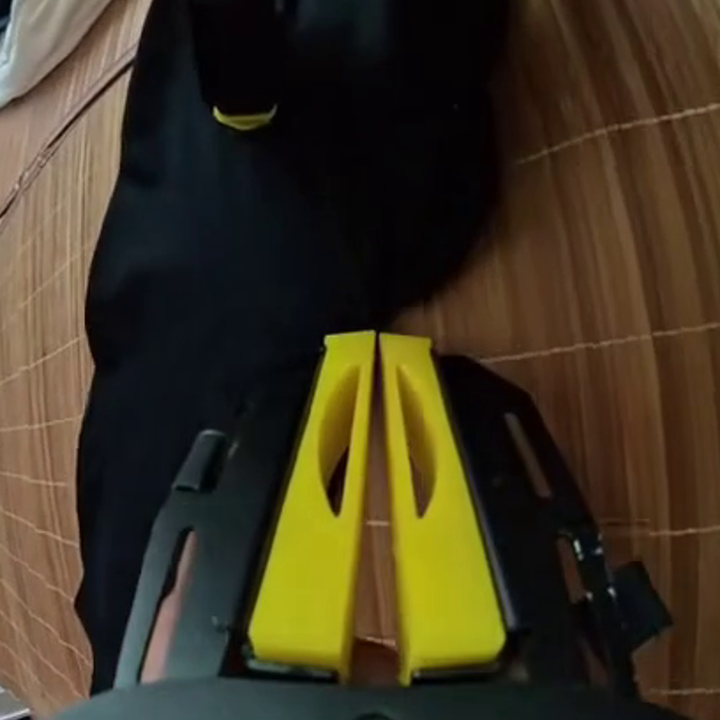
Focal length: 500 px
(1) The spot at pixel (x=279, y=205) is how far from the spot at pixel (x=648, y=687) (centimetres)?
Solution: roughly 28.9 cm
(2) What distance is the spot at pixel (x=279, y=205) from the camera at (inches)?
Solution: The spot at pixel (x=279, y=205) sits about 10.2 in away.
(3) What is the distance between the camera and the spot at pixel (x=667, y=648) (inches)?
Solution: Looks like 6.1 in.
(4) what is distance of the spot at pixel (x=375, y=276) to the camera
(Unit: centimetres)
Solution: Roughly 21.7 cm from the viewpoint.
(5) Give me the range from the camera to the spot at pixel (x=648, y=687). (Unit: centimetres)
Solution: It's about 15.8 cm away.
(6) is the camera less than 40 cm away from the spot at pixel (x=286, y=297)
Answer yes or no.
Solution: Yes
